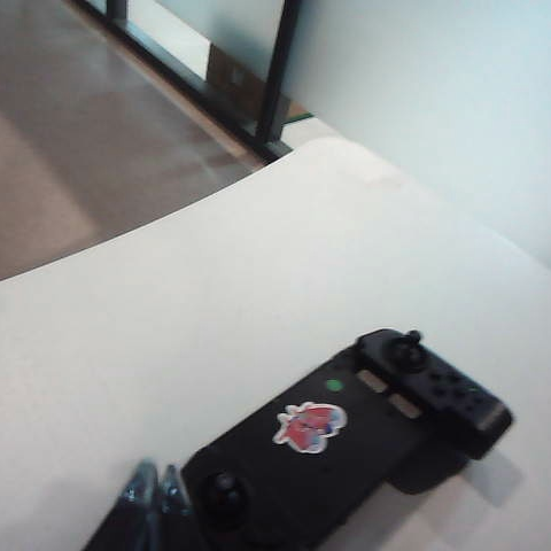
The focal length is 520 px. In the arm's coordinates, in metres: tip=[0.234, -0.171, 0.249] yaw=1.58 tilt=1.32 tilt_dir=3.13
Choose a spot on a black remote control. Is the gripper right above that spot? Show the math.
Black remote control: at (386, 412)
Where the gripper would land: below the image
Offset right in the image ≈ 0.142 m
Offset up in the image ≈ 0.149 m
Image right, in the arm's axes = (cos(yaw), sin(yaw)) = (cos(1.58), sin(1.58)) = (-0.009, 1.000)
Image up, in the arm's axes = (-sin(yaw), cos(yaw)) = (-1.000, -0.009)
Move = offset right · image right + offset up · image up = 0.142 · (-0.009, 1.000) + 0.149 · (-1.000, -0.009) = (-0.150, 0.141) m
Target = tip + move = (0.234, -0.171) + (-0.150, 0.141) = (0.084, -0.030) m
Distance to move = √((-0.150)² + 0.141²) = 0.206 m
Lined up (within 0.02 m)? 0.206 ≥ 0.02, so no
